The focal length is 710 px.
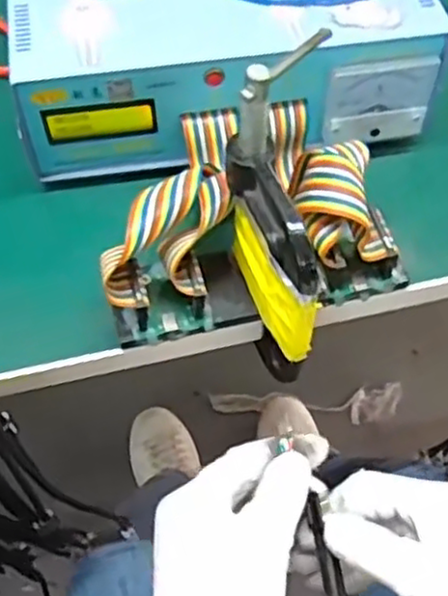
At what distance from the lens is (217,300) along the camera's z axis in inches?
15.69

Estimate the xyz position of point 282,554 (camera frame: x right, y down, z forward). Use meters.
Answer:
(0.027, 0.119, 0.326)

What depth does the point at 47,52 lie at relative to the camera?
0.395 metres

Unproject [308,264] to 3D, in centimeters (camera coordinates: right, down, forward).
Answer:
(3.9, -1.5, 32.4)

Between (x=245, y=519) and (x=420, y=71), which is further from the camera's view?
(x=420, y=71)

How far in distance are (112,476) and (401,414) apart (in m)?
0.486

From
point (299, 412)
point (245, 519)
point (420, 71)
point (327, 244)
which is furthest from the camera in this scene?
point (299, 412)

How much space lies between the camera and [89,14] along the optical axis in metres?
0.414

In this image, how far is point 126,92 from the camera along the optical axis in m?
0.403

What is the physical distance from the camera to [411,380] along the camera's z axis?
1244mm

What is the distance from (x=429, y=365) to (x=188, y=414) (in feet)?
1.395

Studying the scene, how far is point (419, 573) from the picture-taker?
13.26 inches

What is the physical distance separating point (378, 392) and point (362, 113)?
0.821 metres

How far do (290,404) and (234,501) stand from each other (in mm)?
817

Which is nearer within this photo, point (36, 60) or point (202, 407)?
point (36, 60)

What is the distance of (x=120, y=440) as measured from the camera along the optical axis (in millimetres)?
1172

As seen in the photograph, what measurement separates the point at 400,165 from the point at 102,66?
212 mm

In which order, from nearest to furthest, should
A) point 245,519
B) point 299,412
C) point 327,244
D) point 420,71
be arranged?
point 245,519
point 327,244
point 420,71
point 299,412

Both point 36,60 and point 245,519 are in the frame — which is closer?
point 245,519

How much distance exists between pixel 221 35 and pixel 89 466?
88.0 centimetres

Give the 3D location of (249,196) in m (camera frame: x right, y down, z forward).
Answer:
(0.013, -0.050, 0.351)

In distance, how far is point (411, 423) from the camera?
3.797 feet

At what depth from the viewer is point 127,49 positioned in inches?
15.65
